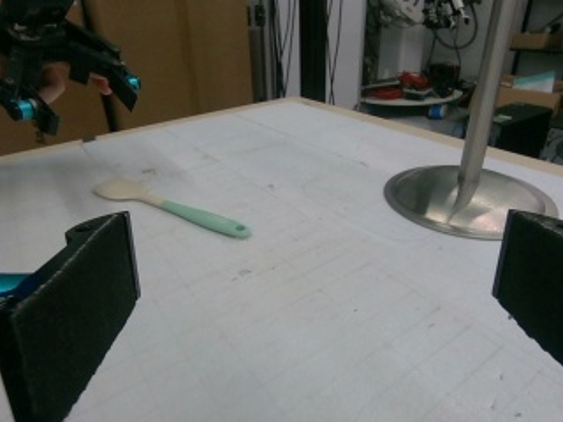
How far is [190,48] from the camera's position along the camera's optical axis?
176.6cm

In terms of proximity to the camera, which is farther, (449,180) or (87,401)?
(449,180)

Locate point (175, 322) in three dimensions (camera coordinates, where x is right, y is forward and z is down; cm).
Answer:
(-6.5, 23.2, 6.8)

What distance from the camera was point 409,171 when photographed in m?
0.411

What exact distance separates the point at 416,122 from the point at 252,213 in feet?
9.066

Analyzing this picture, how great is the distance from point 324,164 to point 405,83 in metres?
2.880

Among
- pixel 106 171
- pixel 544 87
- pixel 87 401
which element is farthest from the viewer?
pixel 544 87

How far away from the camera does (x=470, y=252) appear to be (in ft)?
0.937

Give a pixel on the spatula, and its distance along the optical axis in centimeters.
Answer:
(173, 210), 35.9 centimeters

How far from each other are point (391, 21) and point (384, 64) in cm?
36.4

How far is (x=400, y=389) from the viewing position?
18.7 centimetres

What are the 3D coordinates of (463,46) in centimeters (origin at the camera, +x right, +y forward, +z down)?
(151.7, 319.6, -137.3)

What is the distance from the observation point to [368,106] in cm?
293.6

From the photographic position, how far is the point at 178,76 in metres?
1.767

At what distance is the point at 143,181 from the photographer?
0.430 metres

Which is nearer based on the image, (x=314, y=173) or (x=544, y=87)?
(x=314, y=173)

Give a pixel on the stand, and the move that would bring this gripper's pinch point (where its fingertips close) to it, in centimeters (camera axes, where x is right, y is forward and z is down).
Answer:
(472, 189), offset (16.7, 23.8, -2.6)

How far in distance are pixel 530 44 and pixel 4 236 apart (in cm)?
356.5

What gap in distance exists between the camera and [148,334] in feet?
0.736
